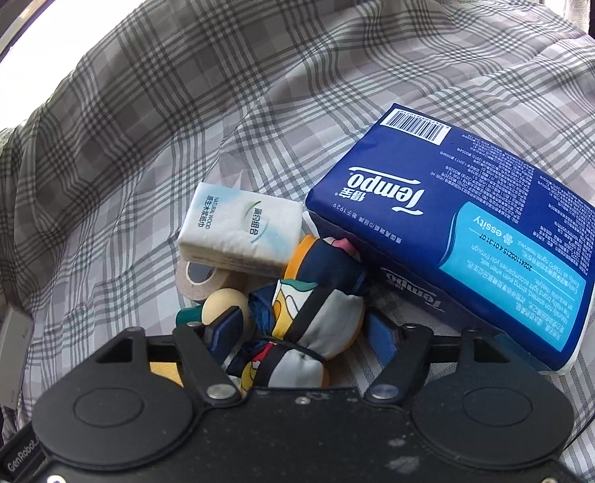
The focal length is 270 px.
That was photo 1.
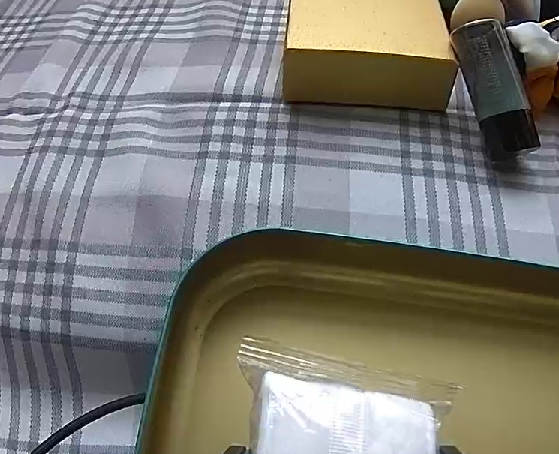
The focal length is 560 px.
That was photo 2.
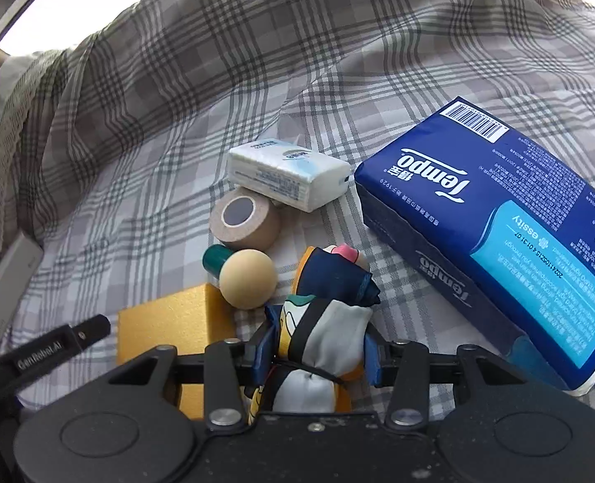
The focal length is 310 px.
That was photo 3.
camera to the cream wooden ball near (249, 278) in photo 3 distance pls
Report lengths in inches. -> 7.2 in
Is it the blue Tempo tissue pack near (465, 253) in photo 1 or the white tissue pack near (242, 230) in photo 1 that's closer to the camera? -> the blue Tempo tissue pack
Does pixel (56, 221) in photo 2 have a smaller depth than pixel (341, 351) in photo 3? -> no
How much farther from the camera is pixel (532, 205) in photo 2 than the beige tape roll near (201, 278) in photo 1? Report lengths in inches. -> 2.8 in
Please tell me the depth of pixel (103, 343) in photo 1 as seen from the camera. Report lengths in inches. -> 8.0 in
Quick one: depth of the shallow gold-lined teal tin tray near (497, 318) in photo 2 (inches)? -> 8.7 in
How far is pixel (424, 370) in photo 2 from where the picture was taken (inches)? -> 8.3 in
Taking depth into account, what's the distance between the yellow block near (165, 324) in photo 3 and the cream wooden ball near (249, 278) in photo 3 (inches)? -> 2.5 in
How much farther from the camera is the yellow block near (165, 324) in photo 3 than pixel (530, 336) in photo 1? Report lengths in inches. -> 3.9 in
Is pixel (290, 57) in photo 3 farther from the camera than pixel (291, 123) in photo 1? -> yes
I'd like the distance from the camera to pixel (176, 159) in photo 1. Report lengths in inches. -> 11.8 in
